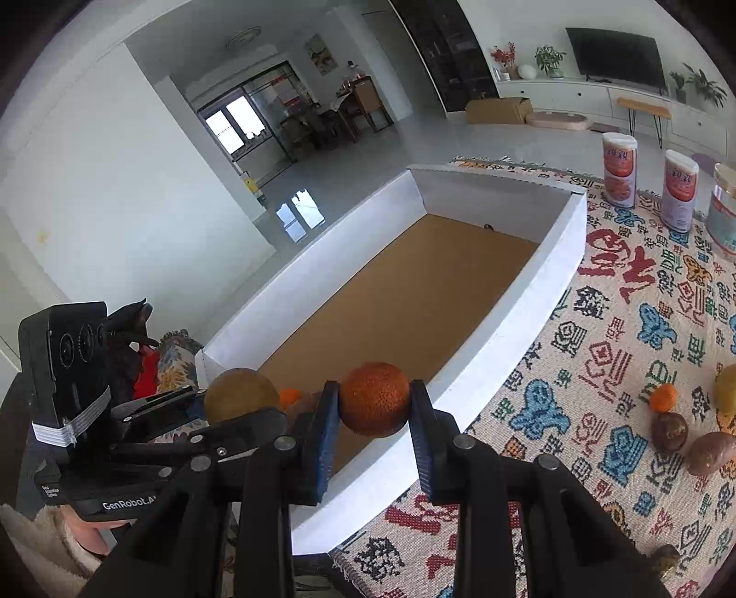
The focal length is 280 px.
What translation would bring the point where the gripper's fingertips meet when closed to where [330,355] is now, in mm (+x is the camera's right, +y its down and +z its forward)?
(-58, 17, 253)

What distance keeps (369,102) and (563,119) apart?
2715mm

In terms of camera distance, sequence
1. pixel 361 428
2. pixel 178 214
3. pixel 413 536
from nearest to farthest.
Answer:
pixel 361 428
pixel 413 536
pixel 178 214

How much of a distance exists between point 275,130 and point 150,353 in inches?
194.83

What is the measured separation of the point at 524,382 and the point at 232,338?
0.385 meters

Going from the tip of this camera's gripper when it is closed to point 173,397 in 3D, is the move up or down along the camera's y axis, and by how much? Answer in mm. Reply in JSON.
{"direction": "down", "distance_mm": 26}

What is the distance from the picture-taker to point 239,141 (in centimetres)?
394.1

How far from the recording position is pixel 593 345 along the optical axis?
231 millimetres

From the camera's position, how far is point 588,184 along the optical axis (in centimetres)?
37.3

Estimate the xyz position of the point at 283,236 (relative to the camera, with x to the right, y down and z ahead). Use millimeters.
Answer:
(-759, -686, 2281)

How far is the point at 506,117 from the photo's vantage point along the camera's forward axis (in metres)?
1.929

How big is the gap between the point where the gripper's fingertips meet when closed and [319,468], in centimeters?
5.9

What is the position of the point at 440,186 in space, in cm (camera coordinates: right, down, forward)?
(11.2, -21.2, 41.9)

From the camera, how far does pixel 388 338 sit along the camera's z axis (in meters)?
0.359

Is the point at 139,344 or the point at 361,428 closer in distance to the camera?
the point at 361,428

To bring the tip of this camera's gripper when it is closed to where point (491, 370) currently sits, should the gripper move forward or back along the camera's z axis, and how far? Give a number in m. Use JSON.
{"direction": "forward", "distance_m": 0.093}

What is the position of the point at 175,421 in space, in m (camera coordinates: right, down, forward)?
(-0.142, 0.075, 0.158)

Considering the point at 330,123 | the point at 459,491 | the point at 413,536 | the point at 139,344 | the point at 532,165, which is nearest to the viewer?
the point at 459,491

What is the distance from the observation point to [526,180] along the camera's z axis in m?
0.285

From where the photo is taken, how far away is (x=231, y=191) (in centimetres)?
268.1

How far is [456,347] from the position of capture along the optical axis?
307mm

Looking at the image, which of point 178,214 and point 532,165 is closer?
point 532,165

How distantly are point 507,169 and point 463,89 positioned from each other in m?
2.859

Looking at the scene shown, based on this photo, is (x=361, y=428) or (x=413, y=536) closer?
(x=361, y=428)

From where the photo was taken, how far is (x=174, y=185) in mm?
1356

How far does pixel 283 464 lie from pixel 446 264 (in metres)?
0.371

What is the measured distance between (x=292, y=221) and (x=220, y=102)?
3.488 metres
